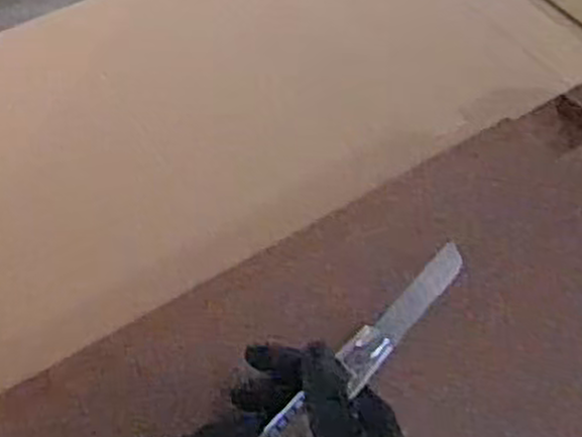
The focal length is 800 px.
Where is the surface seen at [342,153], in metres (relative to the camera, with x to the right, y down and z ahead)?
(0.047, -0.065, 0.812)

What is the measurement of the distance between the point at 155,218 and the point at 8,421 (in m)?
0.26

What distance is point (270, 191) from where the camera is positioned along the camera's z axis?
785 millimetres

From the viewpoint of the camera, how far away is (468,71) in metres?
0.83

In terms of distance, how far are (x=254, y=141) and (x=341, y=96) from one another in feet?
0.34

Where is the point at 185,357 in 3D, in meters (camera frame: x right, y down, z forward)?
(-0.075, 0.095, 0.556)

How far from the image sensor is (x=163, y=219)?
74.7cm

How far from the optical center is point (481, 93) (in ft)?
2.65

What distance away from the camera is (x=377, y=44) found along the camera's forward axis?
875 mm

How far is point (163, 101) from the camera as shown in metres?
0.85

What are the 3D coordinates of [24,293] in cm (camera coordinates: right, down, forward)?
(-22.4, 6.4, 65.2)

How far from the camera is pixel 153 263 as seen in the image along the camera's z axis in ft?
2.31

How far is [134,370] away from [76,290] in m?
0.14

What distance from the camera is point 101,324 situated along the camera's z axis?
0.65m

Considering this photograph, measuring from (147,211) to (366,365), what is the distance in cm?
31.4

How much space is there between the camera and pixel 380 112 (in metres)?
0.83
